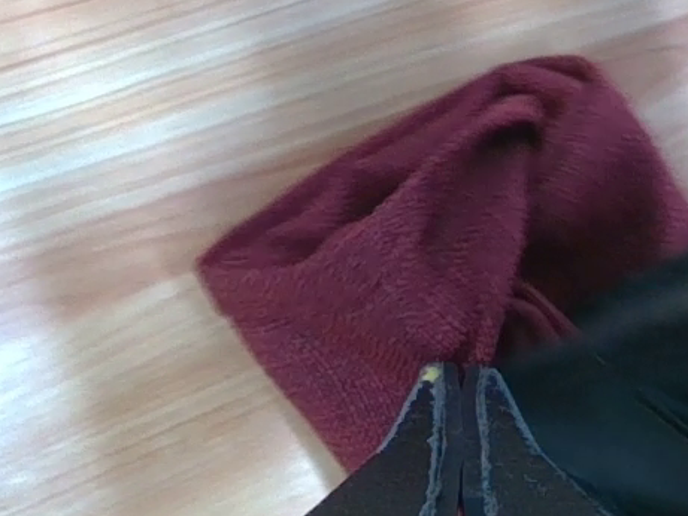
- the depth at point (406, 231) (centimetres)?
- 15.8 centimetres
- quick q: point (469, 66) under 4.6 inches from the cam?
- No
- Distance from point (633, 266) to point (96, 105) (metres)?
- 0.100 metres
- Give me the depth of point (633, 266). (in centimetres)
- 18.0 centimetres
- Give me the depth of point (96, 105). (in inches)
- 6.6 inches
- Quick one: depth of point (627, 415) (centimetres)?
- 12.7 centimetres
